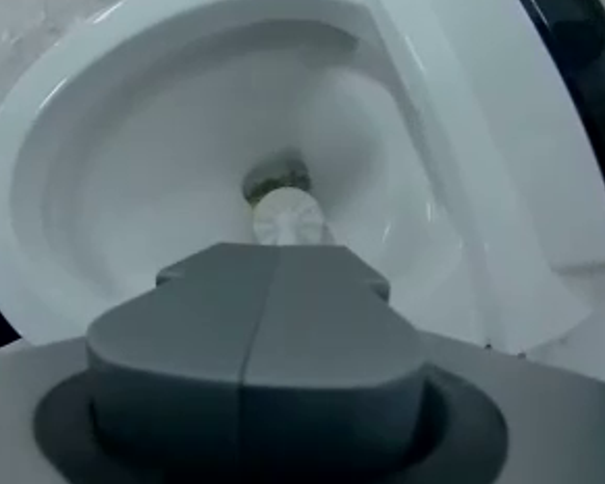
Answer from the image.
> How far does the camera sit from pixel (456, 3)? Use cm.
17.4 cm
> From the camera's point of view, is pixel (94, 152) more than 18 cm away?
Yes
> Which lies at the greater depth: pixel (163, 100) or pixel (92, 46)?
Pixel (163, 100)
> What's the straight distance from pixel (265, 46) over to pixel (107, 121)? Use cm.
18.3 cm
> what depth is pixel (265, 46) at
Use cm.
29.0 cm
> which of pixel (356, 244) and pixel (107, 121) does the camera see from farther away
Pixel (356, 244)
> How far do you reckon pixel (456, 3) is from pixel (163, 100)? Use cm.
28.5 cm
